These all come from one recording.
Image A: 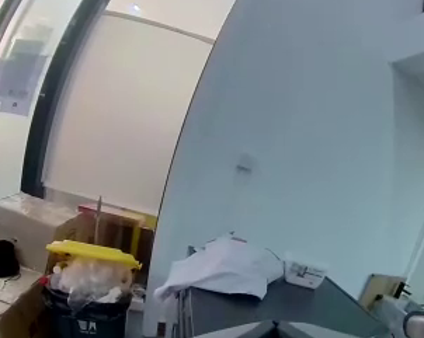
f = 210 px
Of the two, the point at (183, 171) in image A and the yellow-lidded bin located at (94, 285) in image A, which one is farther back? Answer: point at (183, 171) in image A
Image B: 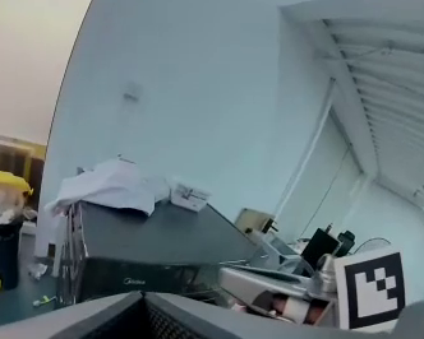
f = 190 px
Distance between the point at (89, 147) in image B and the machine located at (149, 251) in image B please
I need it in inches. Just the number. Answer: 31.3
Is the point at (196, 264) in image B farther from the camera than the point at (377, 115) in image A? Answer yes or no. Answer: No
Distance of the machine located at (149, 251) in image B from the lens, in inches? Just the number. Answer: 13.4
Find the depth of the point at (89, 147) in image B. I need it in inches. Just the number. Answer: 34.3
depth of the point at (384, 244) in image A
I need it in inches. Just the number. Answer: 49.3
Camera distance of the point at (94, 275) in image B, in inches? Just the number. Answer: 9.8
